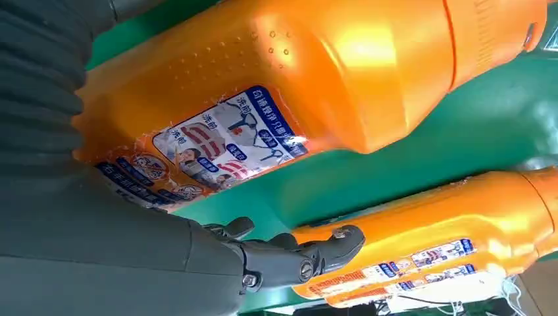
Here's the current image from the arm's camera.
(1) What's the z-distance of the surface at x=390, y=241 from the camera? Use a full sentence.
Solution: The photo places the surface at x=390, y=241 at a depth of 19.7 cm.
